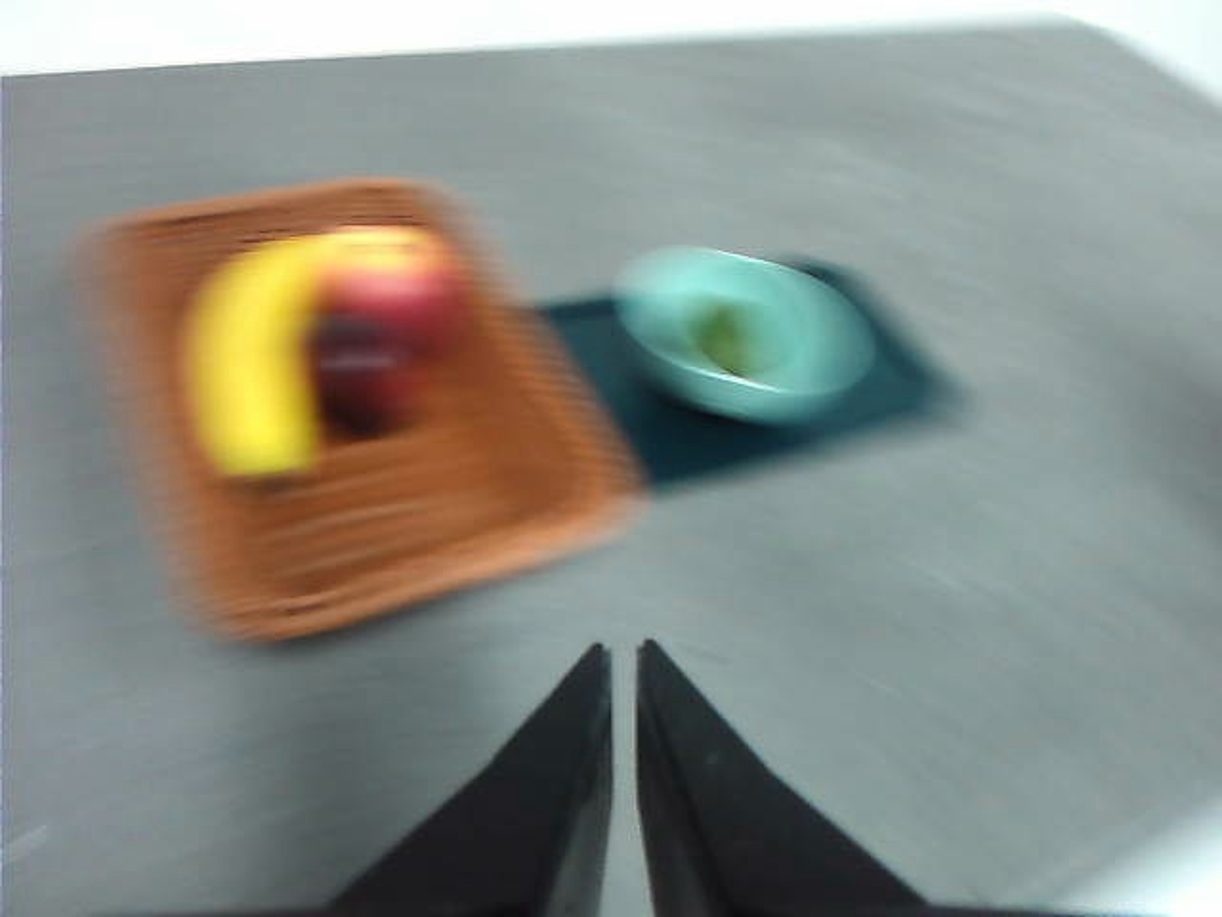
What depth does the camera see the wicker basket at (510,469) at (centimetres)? Close to 46.9 centimetres.
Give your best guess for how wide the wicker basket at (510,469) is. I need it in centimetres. Looks like 24.6 centimetres.
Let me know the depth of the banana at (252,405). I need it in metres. The camera is 0.430 metres from the banana at (252,405).
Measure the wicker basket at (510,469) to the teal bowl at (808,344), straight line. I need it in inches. ~8.1 inches
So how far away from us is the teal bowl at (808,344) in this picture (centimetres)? The teal bowl at (808,344) sits about 53.9 centimetres away.
